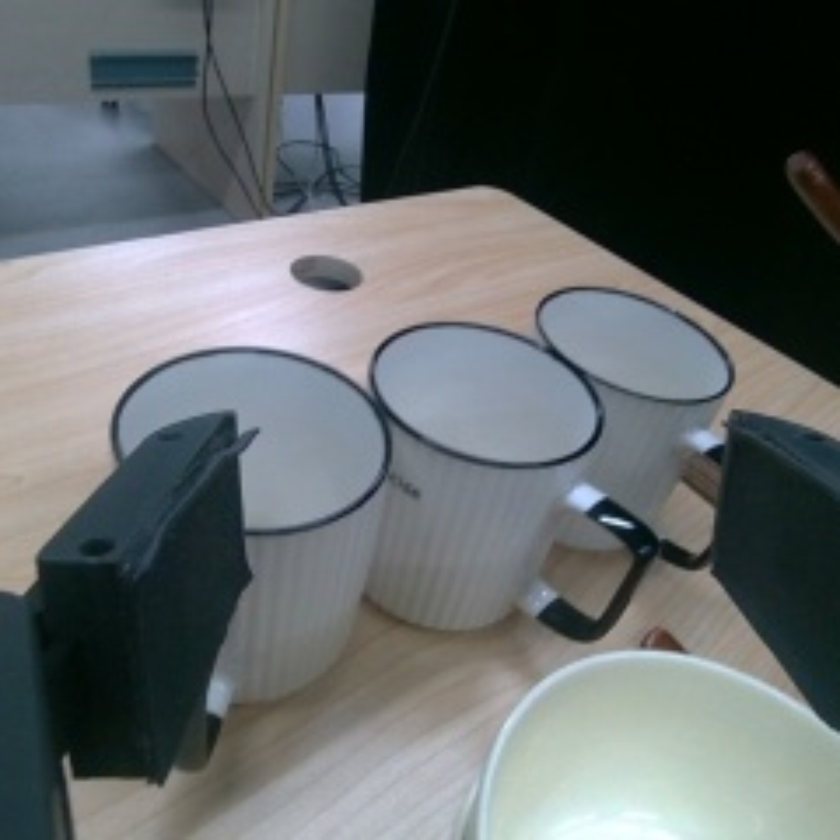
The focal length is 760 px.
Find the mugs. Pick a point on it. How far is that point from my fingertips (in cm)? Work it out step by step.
Where the fingertips would meet: pixel (469, 469), depth ≈ 11.4 cm
Mugs: pixel (484, 463), depth ≈ 24.3 cm
Ahead = object depth − fingertip depth = 24.3 − 11.4 = 12.9 cm
Right of the fingertips ≈ 1.6 cm
Down from the fingertips ≈ 0.7 cm
Total distance = √(ahead² + right² + down²) = √(12.9² + 1.6² + 0.7²) = 13.0 cm
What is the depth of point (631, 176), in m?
1.442
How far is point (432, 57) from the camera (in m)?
1.418
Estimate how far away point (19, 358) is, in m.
0.390
